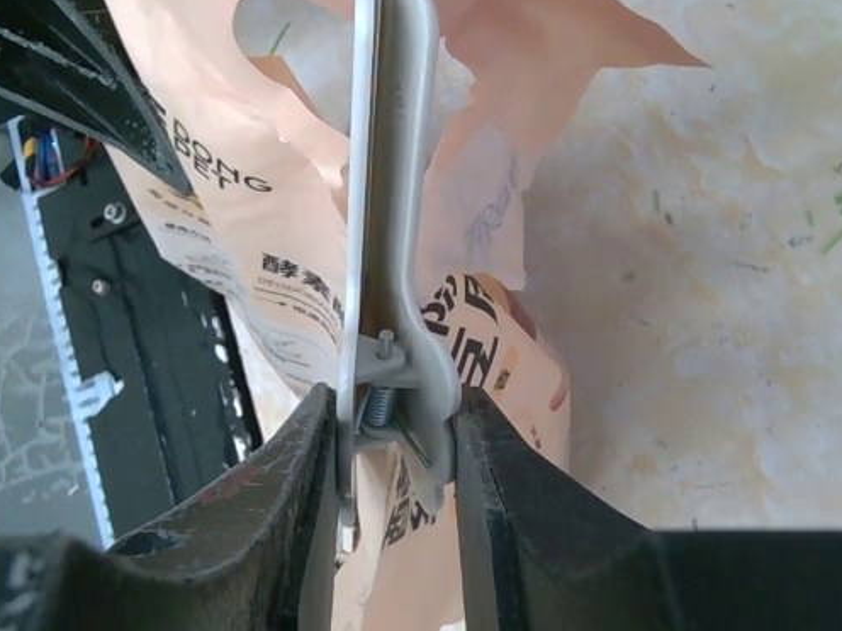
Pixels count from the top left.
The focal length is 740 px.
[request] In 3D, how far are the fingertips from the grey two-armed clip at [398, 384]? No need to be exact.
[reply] 1 cm.
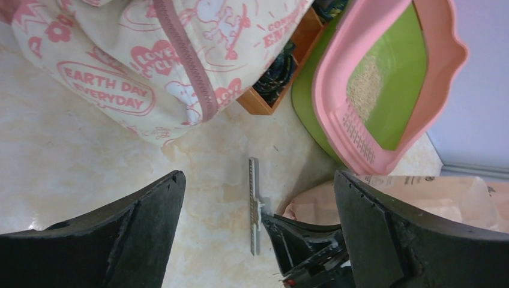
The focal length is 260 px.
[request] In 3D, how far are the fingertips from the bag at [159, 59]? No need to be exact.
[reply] 14 cm.
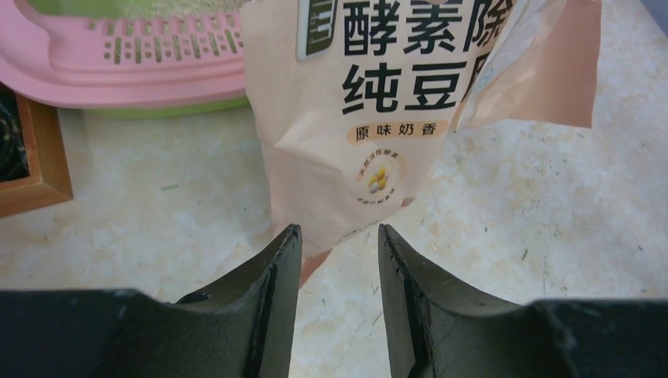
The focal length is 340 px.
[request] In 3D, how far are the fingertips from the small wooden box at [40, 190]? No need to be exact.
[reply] 25 cm.
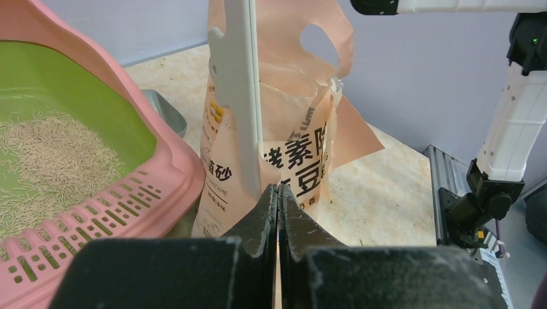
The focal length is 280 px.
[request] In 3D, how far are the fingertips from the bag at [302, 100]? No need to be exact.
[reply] 6 cm.
